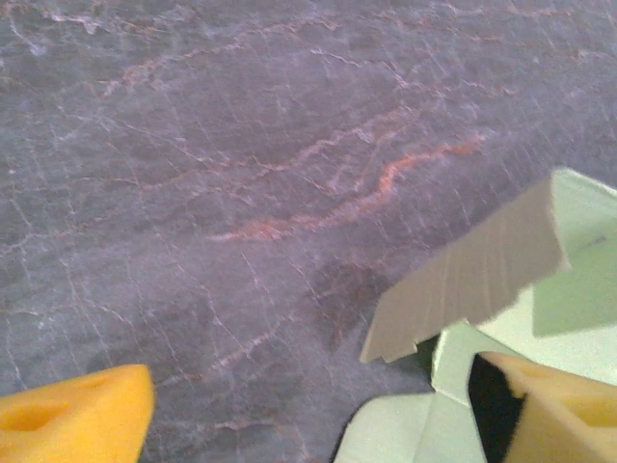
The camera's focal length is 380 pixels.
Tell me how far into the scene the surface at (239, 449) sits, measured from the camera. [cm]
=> 15.5cm
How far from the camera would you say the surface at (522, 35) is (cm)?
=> 27.4cm
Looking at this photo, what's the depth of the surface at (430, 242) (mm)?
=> 208mm
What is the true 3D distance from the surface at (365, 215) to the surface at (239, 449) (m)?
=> 0.122m
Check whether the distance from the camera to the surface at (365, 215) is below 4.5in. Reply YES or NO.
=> NO
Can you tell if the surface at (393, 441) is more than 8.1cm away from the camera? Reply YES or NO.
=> YES
